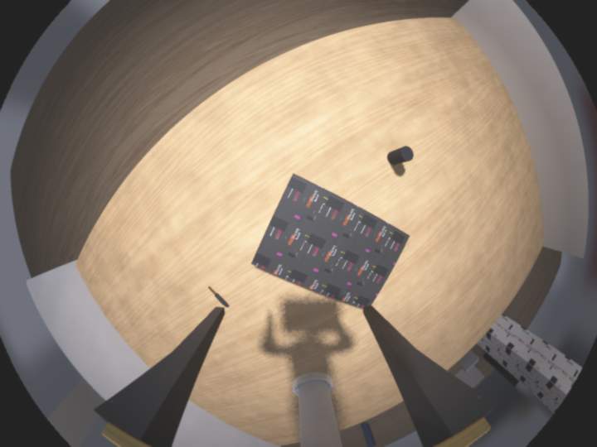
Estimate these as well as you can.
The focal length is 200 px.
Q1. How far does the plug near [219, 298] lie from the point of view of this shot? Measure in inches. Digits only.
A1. 11.6

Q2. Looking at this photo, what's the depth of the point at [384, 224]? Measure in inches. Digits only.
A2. 10.6

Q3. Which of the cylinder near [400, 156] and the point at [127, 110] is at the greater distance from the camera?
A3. point at [127, 110]

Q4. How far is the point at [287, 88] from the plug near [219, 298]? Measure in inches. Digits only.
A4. 14.0

